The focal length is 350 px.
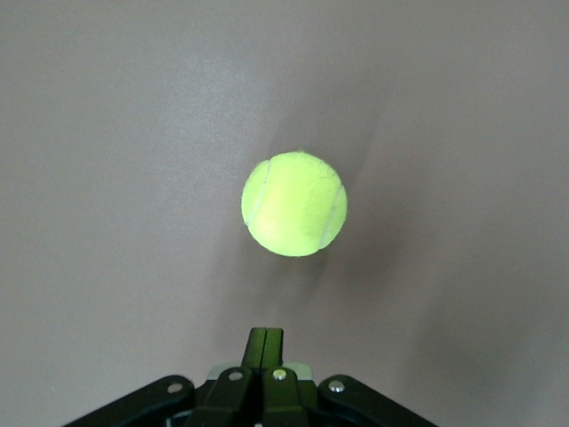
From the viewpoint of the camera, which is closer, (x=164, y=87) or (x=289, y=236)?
(x=289, y=236)

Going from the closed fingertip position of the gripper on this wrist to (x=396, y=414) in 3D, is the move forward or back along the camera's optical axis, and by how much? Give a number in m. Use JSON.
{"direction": "back", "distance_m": 0.068}

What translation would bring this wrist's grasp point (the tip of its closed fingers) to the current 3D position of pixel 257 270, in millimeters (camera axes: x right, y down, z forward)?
(-12, -23, 92)

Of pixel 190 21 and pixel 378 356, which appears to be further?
pixel 378 356

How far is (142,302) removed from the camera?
0.253 m

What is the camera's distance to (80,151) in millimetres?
237

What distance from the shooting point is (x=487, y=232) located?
0.263 m

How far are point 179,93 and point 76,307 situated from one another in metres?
0.171

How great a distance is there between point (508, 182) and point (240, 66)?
8.48 inches

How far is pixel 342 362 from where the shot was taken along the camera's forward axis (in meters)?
0.269

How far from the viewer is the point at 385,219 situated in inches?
10.11

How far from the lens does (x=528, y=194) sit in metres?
0.261

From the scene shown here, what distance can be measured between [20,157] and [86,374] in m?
0.165

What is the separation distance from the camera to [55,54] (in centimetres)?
22.8

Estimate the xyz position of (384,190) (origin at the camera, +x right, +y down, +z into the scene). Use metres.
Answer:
(0.072, -0.020, 0.254)

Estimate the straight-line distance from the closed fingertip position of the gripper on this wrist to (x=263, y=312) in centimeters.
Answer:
9.7

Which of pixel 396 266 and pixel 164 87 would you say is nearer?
pixel 164 87

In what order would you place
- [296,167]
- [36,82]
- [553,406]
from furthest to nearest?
[553,406] > [36,82] > [296,167]

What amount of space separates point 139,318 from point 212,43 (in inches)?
8.00

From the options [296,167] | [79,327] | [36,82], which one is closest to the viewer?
[296,167]

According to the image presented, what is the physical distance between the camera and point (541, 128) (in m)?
0.255

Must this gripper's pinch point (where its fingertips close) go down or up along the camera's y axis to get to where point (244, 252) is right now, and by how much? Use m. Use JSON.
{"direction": "up", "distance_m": 0.037}

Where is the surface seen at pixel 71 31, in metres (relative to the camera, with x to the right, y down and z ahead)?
(-0.143, -0.124, 0.227)

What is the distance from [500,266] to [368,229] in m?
0.110

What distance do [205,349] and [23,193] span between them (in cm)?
17.0

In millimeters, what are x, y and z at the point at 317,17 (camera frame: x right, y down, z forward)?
(21, -138, 236)

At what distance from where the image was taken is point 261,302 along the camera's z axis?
0.259 meters
